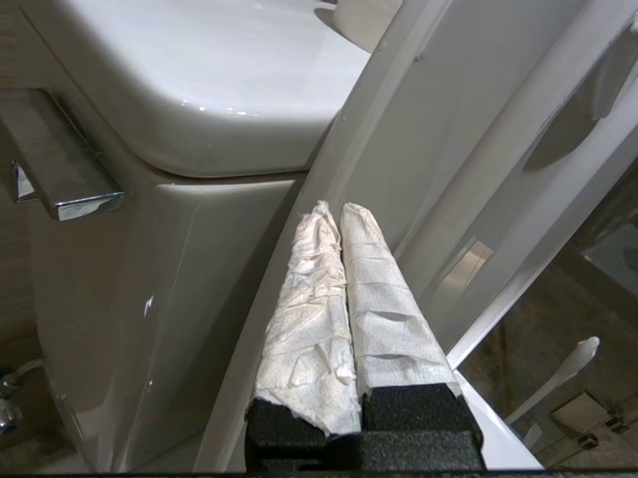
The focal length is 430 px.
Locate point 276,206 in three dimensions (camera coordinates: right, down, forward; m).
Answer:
(-0.020, -0.015, 0.196)

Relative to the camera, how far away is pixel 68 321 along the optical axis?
0.927 feet

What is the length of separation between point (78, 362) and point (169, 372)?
0.11 metres

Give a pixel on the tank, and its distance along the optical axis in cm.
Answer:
(214,87), 15.5 cm

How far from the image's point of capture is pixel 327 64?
0.23 m

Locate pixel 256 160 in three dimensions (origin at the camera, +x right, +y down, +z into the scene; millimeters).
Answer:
(-25, -31, 168)

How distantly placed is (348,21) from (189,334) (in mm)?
215

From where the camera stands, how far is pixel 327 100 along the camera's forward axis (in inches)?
7.49

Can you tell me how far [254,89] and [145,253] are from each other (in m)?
0.08

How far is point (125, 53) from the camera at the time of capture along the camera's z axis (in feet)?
0.49

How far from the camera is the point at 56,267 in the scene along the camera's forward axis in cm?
27.4

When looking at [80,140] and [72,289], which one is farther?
[72,289]

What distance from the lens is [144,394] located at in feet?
0.76

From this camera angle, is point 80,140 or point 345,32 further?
point 345,32

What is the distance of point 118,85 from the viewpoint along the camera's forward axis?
0.15 metres

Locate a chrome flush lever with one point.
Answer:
(48, 159)

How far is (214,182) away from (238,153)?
0.01m

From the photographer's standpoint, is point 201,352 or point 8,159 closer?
point 8,159

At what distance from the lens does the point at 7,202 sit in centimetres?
37.6
